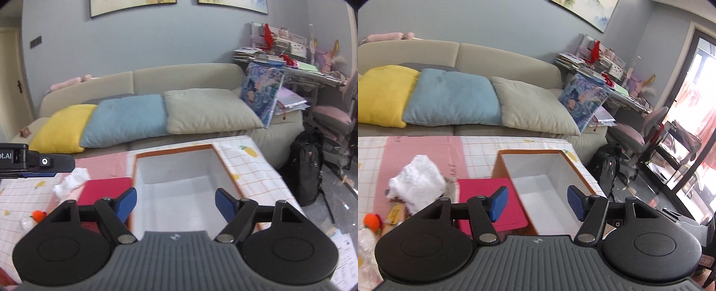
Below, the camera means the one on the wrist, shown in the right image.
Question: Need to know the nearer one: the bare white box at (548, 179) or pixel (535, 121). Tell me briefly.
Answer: The nearer one is the bare white box at (548, 179).

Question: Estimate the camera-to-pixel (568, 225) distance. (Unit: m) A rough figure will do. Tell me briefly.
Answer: Depth: 0.44 m.

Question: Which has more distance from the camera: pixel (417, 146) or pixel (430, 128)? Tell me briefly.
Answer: The farther one is pixel (430, 128).

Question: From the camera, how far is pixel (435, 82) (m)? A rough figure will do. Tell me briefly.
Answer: The depth is 0.59 m.

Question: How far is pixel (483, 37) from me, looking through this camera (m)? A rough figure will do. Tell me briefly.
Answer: It's about 1.10 m away.

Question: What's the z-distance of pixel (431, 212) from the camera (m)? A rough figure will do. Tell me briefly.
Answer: Maybe 0.08 m.

